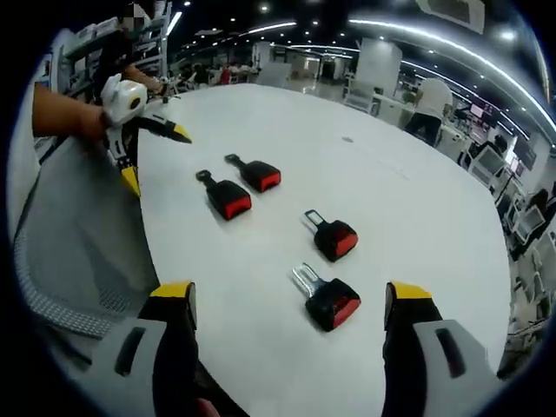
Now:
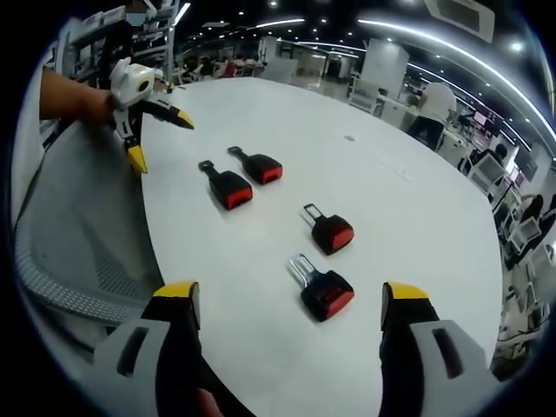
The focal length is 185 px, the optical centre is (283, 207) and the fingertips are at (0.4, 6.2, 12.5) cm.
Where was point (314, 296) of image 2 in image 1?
[319, 306]
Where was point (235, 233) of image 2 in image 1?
[235, 243]
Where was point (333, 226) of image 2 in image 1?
[336, 232]
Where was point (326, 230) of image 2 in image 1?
[328, 237]
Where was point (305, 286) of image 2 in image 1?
[309, 296]
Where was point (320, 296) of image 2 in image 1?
[326, 306]
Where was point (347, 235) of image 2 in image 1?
[351, 241]
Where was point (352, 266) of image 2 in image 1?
[356, 271]
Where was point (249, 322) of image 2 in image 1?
[253, 334]
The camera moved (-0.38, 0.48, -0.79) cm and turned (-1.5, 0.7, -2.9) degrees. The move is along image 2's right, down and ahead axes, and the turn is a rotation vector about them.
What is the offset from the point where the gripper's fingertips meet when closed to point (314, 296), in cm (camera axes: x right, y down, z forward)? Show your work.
Match in image 1: (319, 306)
Lens distortion: too large to triangulate
Estimated depth ≈ 19.5 cm
Right of the camera ≈ 3.6 cm
Down from the camera ≈ 10.3 cm
Offset = (right, down, depth) - fingertips = (3.6, 10.3, 19.5) - (0.4, 6.2, 12.5) = (3.2, 4.1, 7.0) cm
Would the fingertips close on that exact spot? no
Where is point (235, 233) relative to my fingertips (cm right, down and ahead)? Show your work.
Match in image 1: (235, 243)
Lens distortion: small
With the camera's turn undone = (235, 243) rotated by (1.5, -0.7, 2.9) degrees = (231, 236)
Disparity in x = 231 - 235 = -4 px, too small to triangulate
Estimated depth ≈ 27.3 cm
Right of the camera = (x - centre x) · depth / focal length = (235 - 283) · 27.3 / 185 = -7.1 cm
Down from the camera = (y - centre y) · depth / focal length = (233 - 207) · 27.3 / 185 = 3.8 cm
Offset = (right, down, depth) - fingertips = (-7.1, 3.8, 27.3) - (0.4, 6.2, 12.5) = (-7.5, -2.4, 14.8) cm
Would the fingertips close on that exact spot? no
